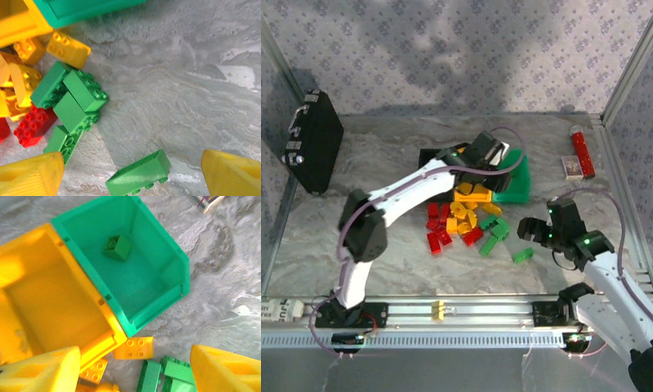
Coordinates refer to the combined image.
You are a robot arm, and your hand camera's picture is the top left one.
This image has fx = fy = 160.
* **the lone green brick at (138,173) ahead of fingertips along the tool axis:** 0.037 meters
* **the lone green brick at (138,173) offset left or right of the gripper:** right 0.007 meters
* **tool-frame up/down offset to the lone green brick at (138,173):** down 0.059 meters
